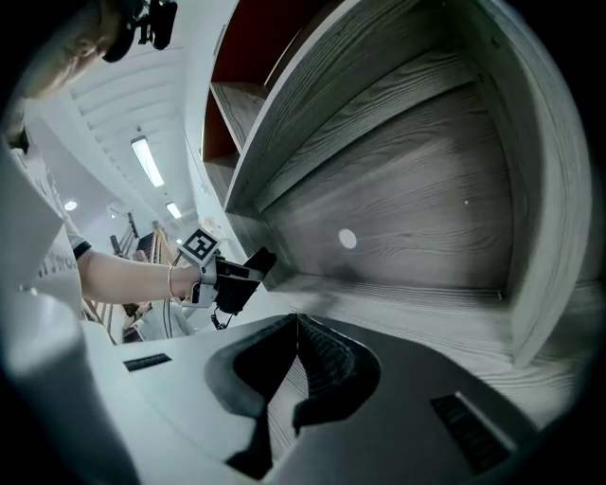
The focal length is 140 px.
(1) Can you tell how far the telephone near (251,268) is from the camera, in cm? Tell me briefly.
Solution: The telephone near (251,268) sits 30.7 centimetres from the camera.
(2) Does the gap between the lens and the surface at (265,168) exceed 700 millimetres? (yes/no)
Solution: no
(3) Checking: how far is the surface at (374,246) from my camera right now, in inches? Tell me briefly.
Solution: The surface at (374,246) lies at roughly 10.6 inches from the camera.
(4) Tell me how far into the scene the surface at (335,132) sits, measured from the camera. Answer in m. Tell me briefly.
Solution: The camera sees the surface at (335,132) at a depth of 0.191 metres.
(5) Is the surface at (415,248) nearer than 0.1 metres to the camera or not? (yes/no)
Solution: no
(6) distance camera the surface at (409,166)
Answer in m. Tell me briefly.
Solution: The depth of the surface at (409,166) is 0.159 metres.
